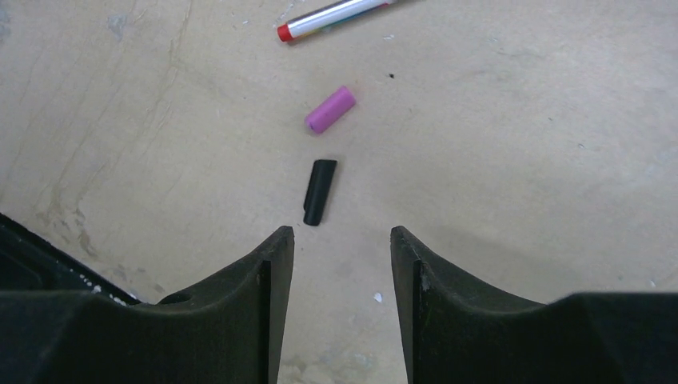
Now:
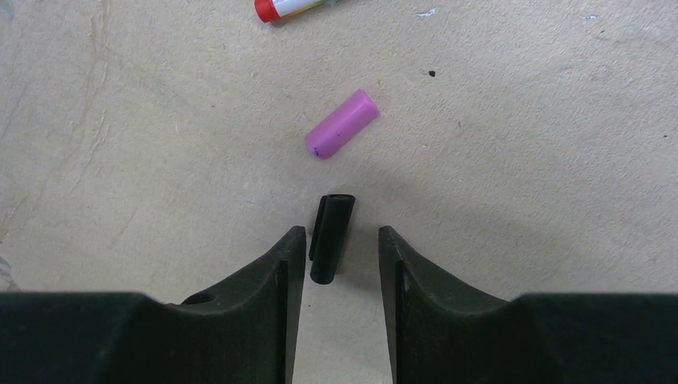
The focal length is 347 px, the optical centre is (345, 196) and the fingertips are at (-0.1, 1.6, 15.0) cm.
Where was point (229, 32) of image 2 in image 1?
[259, 48]
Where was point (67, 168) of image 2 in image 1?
[138, 142]
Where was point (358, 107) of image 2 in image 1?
[341, 95]
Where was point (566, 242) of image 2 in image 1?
[489, 198]
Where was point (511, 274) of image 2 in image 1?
[451, 223]
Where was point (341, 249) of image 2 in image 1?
[328, 201]
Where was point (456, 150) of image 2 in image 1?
[409, 129]
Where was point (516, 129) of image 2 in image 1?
[449, 113]
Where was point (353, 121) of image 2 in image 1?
[338, 105]
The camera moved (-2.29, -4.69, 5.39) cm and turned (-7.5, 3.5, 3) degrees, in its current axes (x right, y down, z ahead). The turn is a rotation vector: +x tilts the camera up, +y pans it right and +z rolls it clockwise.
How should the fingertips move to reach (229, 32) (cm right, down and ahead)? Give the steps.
Match in image 1: (259, 48)
Lens distortion: small
With the camera's turn undone = (259, 48) rotated by (7.5, -3.5, -3) degrees = (220, -7)
Parallax in y = -7 - 32 = -39 px
Pixels from centre = -7 - 196 = -203 px
Depth = (focal length * move down - pixels from centre * move ahead) / parallax = (347 * (-4.69) - (-203) * 5.39) / (-39) = (-1627.43 - (-1094.17)) / (-39) = -533.26 / (-39) = 13.7 cm
Right of the camera = (x - centre x) * depth / focal length = (229 - 345) * 13.7 / 347 = -4.6 cm
Down from the camera = (y - centre y) * depth / focal length = (32 - 196) * 13.7 / 347 = -6.5 cm
From the fingertips = (right, down, depth) - fingertips = (-4.6, -6.5, 13.7) - (-0.1, 1.6, 15.0) = (-4.5, -8.1, -1.3) cm
Would the fingertips close on that exact spot? no
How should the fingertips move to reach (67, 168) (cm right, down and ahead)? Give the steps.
Match in image 1: (138, 142)
Lens distortion: small
With the camera's turn undone = (138, 142) rotated by (7.5, -3.5, -3) degrees = (98, 103)
Parallax in y = 103 - 168 = -65 px
Pixels from centre = 103 - 196 = -93 px
Depth = (focal length * move down - pixels from centre * move ahead) / parallax = (347 * (-4.69) - (-93) * 5.39) / (-65) = (-1627.43 - (-501.27)) / (-65) = -1126.16 / (-65) = 17.3 cm
Right of the camera ≈ -14.1 cm
Down from the camera ≈ -1.4 cm
From the fingertips = (right, down, depth) - fingertips = (-14.1, -1.4, 17.3) - (-0.1, 1.6, 15.0) = (-14.0, -3.0, 2.3) cm
Would the fingertips close on that exact spot? no
